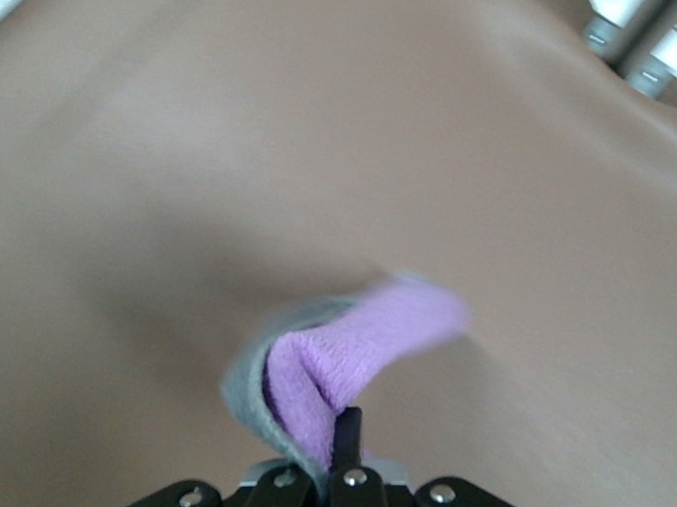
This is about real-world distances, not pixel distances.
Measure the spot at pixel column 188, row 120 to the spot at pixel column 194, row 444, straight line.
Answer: About 28.1cm
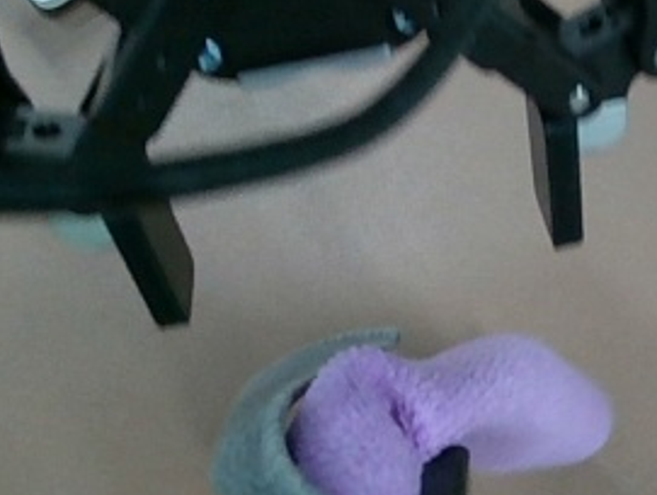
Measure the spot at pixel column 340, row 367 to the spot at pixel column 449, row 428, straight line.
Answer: About 2.2cm
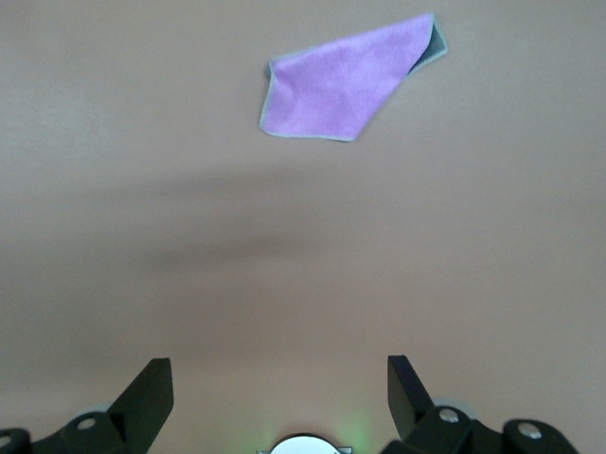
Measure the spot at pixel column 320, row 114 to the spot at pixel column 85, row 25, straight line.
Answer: About 35.4cm
